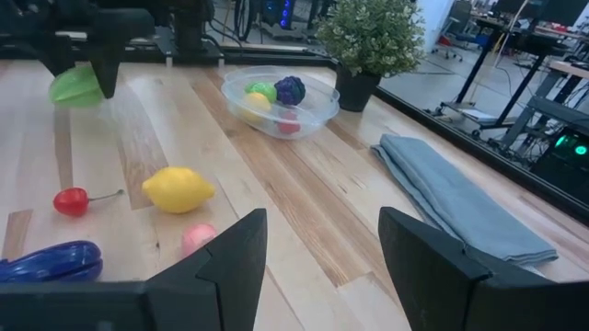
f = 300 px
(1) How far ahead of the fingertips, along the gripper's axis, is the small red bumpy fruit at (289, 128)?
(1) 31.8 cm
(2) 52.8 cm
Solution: (1)
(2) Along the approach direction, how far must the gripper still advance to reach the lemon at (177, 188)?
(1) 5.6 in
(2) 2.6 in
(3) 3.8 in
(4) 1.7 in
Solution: (1)
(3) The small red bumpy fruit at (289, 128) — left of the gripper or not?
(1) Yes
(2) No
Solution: (1)
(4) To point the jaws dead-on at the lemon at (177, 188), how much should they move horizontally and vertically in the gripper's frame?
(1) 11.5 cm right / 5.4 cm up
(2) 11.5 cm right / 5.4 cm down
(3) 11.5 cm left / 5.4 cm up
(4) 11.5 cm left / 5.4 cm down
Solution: (4)
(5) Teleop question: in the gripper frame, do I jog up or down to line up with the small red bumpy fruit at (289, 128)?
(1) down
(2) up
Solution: (1)
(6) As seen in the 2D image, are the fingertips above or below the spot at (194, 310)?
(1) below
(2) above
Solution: (2)
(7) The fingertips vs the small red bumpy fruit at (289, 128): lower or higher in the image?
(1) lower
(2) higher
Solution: (1)
